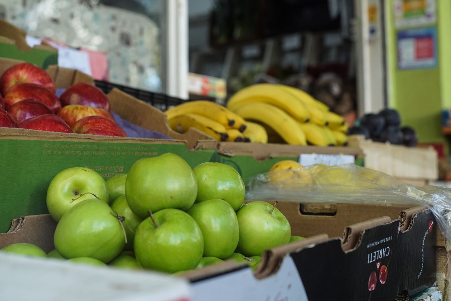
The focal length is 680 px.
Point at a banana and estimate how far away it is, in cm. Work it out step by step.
Position in the image: (271, 99)
Endpoints: (233, 94), (306, 108)
Size in pixels = √((306 − 233)² + (108 − 94)²) = 74 px
Physical size ≈ 17.6 cm
Distance from the camera = focal length × physical size / size in pixels = 680 × 17.6 / 74 = 161.7 cm
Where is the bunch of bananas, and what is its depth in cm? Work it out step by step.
Position in the image: (289, 115)
Endpoints: (232, 95), (347, 137)
Size in pixels = √((347 − 232)² + (137 − 95)²) = 122 px
Physical size ≈ 28.3 cm
Distance from the camera = focal length × physical size / size in pixels = 680 × 28.3 / 122 = 157.7 cm
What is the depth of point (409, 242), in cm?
100.6
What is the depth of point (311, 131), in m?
1.541
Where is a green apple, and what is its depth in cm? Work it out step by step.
Position in the image: (90, 232)
Endpoints: (55, 231), (124, 232)
Size in pixels = √((124 − 55)² + (232 − 231)²) = 69 px
Physical size ≈ 8.9 cm
Distance from the camera = focal length × physical size / size in pixels = 680 × 8.9 / 69 = 87.7 cm
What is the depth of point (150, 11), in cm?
204.7
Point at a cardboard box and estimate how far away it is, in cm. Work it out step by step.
Position in the image: (272, 155)
Endpoints: (217, 158), (361, 153)
Size in pixels = √((361 − 217)² + (158 − 153)²) = 144 px
Physical size ≈ 28.0 cm
Distance from the camera = focal length × physical size / size in pixels = 680 × 28.0 / 144 = 132.2 cm
